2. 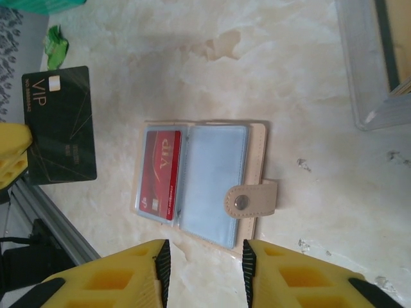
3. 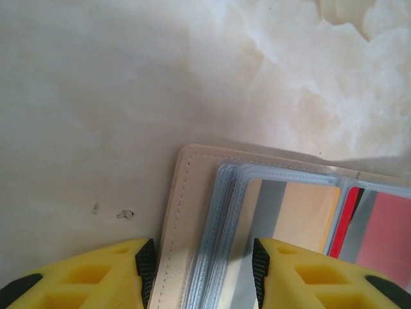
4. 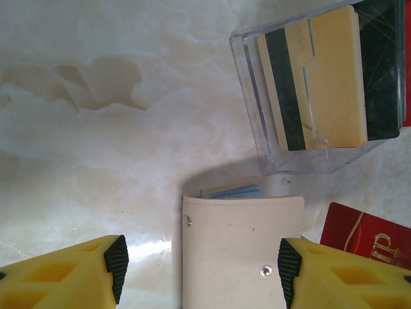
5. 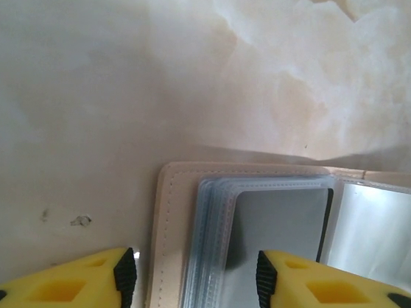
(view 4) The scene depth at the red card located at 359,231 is 15.4 centimeters.
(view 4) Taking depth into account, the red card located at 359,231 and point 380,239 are 1.1 centimeters apart.
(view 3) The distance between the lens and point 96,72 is 7.2 centimeters.
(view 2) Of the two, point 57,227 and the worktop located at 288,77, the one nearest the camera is the worktop located at 288,77.
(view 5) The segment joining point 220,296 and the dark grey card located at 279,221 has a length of 3.5 centimeters.
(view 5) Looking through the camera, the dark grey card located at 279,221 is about 11.2 centimeters away.
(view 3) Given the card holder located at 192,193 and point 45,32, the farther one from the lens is the card holder located at 192,193.
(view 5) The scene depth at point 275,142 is 11.7 centimeters.
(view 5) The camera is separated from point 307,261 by 8.1 centimeters.
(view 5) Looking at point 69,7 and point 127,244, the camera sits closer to point 69,7.
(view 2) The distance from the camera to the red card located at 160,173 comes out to 25.4 centimeters.
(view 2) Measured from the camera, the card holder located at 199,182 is 22.4 centimeters away.
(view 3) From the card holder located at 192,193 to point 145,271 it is 3.0 centimeters.
